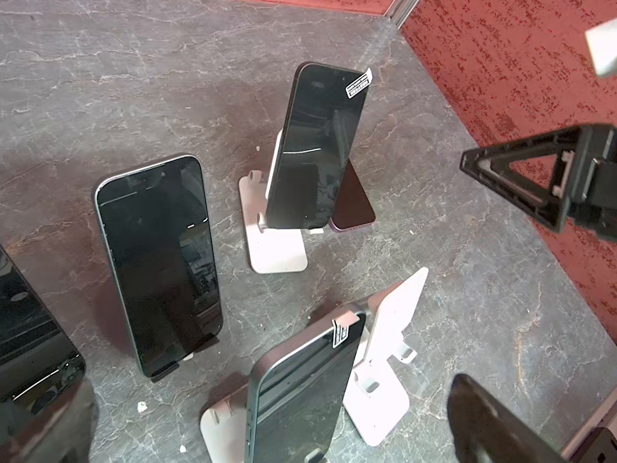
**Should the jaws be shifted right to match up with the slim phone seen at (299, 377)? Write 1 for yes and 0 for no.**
1

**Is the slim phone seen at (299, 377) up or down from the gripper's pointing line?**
down

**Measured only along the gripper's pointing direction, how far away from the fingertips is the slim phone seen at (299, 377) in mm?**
55

